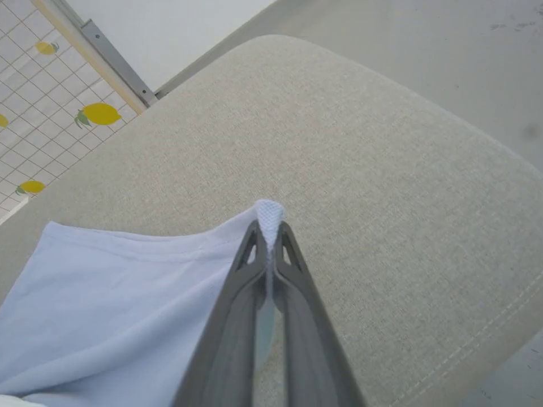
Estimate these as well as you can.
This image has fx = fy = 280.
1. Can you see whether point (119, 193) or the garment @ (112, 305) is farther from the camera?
point (119, 193)
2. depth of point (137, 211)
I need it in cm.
31.0 cm
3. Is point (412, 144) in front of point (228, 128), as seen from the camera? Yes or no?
yes
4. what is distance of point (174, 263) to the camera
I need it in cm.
25.9 cm
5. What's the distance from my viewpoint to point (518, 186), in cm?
21.9 cm
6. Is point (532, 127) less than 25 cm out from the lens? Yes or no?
no
